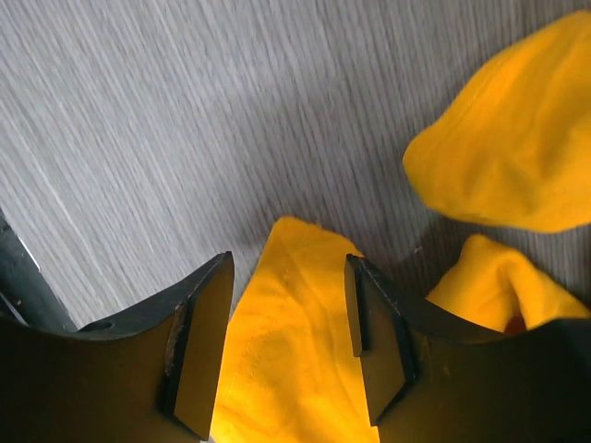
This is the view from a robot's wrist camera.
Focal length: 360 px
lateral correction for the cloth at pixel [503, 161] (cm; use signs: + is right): 6.8
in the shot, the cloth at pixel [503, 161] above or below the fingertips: above
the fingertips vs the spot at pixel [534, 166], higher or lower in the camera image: lower
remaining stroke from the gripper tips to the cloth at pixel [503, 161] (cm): 0.5
